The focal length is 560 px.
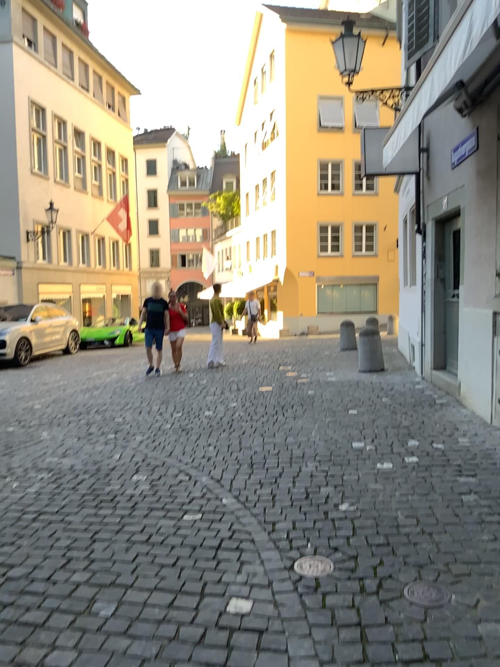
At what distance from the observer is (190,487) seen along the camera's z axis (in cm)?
361

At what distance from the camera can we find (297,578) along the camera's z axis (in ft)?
8.04

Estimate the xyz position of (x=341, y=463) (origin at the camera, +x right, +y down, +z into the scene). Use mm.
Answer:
(659, 982, 3965)

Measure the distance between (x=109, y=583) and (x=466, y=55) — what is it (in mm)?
2947

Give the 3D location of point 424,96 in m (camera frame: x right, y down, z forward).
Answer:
(1.18, -1.54, 3.73)

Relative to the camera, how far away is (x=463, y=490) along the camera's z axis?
3320 millimetres

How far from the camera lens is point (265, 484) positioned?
363 cm

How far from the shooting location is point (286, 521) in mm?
3061

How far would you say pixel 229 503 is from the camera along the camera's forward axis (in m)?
3.34

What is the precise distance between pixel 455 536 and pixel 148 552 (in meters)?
1.51

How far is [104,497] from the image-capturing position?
3418mm

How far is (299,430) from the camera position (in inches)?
195

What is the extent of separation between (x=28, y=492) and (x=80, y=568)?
1.18 metres

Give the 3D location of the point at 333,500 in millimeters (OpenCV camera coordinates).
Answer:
(503, 1036, 3305)

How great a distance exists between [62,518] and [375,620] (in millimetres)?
1810

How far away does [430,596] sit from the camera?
2242mm
